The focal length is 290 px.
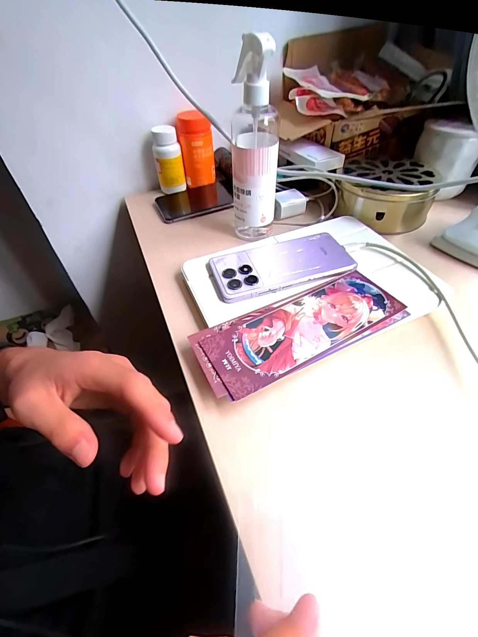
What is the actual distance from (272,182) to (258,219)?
2.08 inches

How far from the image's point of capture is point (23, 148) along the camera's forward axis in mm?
425

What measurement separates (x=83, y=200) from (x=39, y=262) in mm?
532

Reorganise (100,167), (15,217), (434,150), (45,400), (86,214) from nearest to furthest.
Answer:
(45,400)
(434,150)
(100,167)
(86,214)
(15,217)

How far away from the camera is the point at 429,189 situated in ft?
1.206

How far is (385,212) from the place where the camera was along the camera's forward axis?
0.384 metres

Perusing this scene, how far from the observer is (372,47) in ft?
1.560

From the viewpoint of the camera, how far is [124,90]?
0.383m

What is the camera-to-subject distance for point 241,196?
1.192 ft

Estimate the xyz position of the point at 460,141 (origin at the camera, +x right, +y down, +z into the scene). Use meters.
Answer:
(0.296, -0.235, 0.391)

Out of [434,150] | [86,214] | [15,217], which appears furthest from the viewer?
[15,217]

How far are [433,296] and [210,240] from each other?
10.99 inches

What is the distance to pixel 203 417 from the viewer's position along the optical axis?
0.243 m

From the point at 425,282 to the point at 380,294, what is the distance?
2.28 inches

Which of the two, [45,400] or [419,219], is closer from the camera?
[45,400]

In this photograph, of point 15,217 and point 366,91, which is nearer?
point 366,91

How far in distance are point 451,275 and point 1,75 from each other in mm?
603

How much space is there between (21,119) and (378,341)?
20.95 inches

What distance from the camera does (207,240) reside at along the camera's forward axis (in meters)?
0.415

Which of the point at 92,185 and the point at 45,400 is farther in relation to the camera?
the point at 92,185

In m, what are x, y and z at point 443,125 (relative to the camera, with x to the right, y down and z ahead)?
(0.282, -0.266, 0.405)

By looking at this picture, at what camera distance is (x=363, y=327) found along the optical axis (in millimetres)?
275

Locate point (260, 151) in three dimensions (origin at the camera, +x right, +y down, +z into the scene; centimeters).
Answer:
(2.4, -18.3, 32.1)
